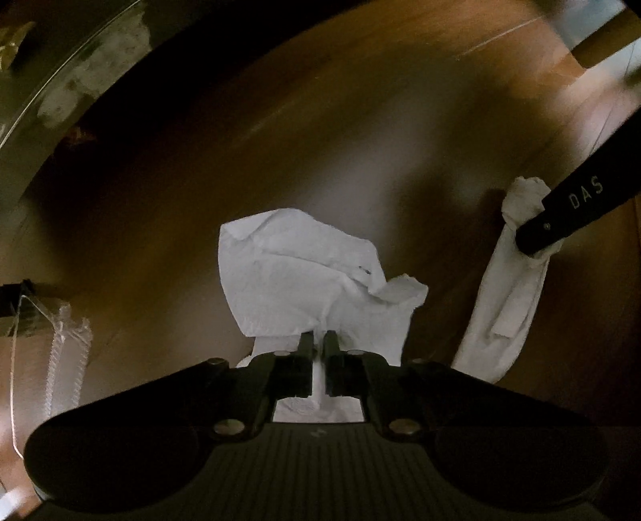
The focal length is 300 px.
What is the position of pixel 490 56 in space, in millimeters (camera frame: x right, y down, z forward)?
(152, -184, 182)

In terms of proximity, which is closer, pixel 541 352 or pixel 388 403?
pixel 388 403

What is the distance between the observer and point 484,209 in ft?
0.586

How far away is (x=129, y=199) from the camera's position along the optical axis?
17.0cm

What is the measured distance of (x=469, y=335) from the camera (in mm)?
164

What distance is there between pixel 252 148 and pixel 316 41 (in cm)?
10.1

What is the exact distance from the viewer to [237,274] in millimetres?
134

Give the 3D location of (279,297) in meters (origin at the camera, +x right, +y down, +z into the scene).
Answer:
(-0.017, 0.014, 0.135)

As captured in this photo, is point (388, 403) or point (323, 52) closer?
point (388, 403)

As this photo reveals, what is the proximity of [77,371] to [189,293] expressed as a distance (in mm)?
122

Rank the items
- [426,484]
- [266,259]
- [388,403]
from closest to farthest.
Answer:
[426,484] → [388,403] → [266,259]

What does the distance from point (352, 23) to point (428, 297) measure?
0.214 m

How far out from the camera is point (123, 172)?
0.170 metres

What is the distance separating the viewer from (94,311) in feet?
0.550

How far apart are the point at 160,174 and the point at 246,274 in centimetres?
10.2

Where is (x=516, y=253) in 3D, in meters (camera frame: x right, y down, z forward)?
(0.125, -0.008, 0.160)

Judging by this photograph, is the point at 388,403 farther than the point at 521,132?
No

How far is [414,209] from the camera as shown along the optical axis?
176mm

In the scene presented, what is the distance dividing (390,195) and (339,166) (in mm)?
36

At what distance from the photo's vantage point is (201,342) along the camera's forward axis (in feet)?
0.559

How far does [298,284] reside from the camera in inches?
5.33

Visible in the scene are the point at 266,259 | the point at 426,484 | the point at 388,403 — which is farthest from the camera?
the point at 266,259

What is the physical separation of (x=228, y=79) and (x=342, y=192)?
11.5cm
